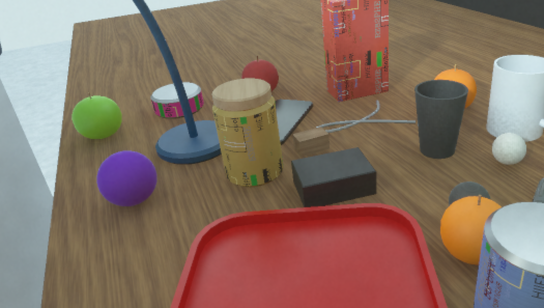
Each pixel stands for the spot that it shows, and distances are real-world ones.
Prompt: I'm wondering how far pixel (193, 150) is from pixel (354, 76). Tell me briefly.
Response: Just about 300 mm.

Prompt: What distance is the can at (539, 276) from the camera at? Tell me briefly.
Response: 262 mm from the camera.

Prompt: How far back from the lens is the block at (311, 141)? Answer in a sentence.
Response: That's 623 mm.

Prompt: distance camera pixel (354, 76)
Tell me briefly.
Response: Roughly 756 mm from the viewpoint.

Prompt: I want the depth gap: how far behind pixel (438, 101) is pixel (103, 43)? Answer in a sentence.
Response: Pixel (103, 43) is 759 mm farther back.

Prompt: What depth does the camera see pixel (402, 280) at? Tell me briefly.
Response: Around 407 mm.

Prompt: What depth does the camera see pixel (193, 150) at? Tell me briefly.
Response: Estimated at 644 mm.

